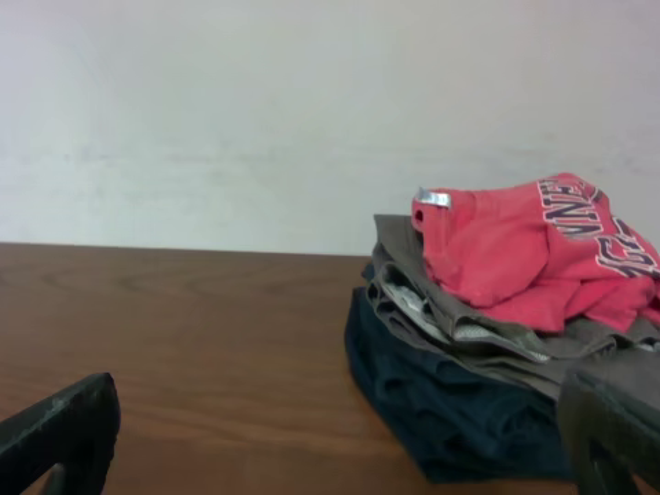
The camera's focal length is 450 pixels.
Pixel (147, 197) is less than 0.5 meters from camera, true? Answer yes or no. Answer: No
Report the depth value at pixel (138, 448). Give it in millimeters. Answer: 337
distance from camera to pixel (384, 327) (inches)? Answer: 15.2
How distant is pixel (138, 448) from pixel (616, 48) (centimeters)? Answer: 63.1
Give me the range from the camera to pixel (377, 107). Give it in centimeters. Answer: 56.3
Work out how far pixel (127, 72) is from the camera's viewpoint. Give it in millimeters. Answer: 587
